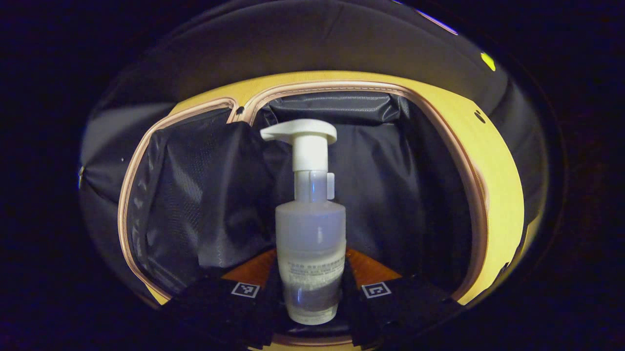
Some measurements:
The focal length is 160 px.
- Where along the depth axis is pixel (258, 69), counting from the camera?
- 27.5 cm.
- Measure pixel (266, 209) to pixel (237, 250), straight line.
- 5.6 cm.
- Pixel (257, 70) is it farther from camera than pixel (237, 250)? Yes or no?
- Yes.
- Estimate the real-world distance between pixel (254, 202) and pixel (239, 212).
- 2.2 cm.
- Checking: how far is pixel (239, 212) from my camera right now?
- 11.6 cm.
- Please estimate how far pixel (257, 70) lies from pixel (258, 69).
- 0.7 cm.
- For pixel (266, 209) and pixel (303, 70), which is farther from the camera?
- Pixel (303, 70).
